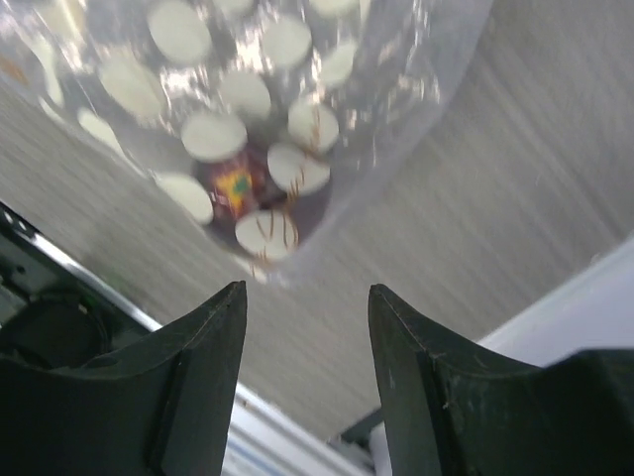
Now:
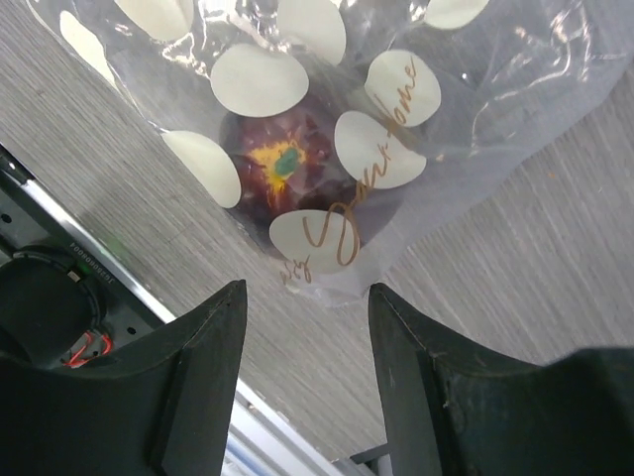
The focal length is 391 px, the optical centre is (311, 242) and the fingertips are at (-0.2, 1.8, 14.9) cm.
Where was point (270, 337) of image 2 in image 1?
[253, 334]
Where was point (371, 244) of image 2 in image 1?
[306, 231]
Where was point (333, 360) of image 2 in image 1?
[308, 346]
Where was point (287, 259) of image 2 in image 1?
[251, 253]
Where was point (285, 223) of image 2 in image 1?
[245, 226]
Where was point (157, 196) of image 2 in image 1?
[144, 232]
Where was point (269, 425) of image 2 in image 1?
[267, 419]
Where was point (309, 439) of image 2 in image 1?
[303, 425]
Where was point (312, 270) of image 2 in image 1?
[270, 258]
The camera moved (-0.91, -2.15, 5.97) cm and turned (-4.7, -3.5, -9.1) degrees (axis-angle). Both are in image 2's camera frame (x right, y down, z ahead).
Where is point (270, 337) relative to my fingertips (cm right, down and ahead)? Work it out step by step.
Same point in image 1: (253, 334)
Lens distortion: small
Without the rotation = (253, 334) rotated by (4.7, 3.5, 9.1) degrees = (267, 292)
Disparity in y = 292 − 337 = -45 px
Pixels from centre = 292 − 242 = 50 px
Depth = (focal length × move down − pixels from centre × move ahead) ÷ disparity = (391 × (-2.15) − 50 × 5.97) ÷ (-45) = (-840.65 − 298.5) ÷ (-45) = -1139.15 ÷ (-45) = 25.3 cm
Right of the camera = (x − centre x) × depth ÷ focal length = (270 − 311) × 25.3 ÷ 391 = -2.7 cm
Down from the camera = (y − centre y) × depth ÷ focal length = (337 − 242) × 25.3 ÷ 391 = 6.1 cm
From the fingertips = (right, down, depth) − fingertips = (-2.7, 6.1, 25.3) − (-0.2, 1.8, 14.9) = (-2.5, 4.3, 10.4) cm
Between the fingers? no
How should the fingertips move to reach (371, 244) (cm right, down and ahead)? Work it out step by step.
Same point in image 1: (306, 231)
Lens distortion: small
Without the rotation = (306, 231) rotated by (4.7, 3.5, 9.1) degrees = (334, 200)
Disparity in y = 200 − 244 = -44 px
Pixels from centre = 200 − 242 = -42 px
Depth = (focal length × move down − pixels from centre × move ahead) ÷ disparity = (391 × (-2.15) − (-42) × 5.97) ÷ (-44) = (-840.65 − (-250.74)) ÷ (-44) = -589.91 ÷ (-44) = 13.4 cm
Right of the camera = (x − centre x) × depth ÷ focal length = (371 − 311) × 13.4 ÷ 391 = 2.1 cm
Down from the camera = (y − centre y) × depth ÷ focal length = (244 − 242) × 13.4 ÷ 391 = 0.1 cm
From the fingertips = (right, down, depth) − fingertips = (2.1, 0.1, 13.4) − (-0.2, 1.8, 14.9) = (2.3, -1.7, -1.5) cm
Between the fingers? no
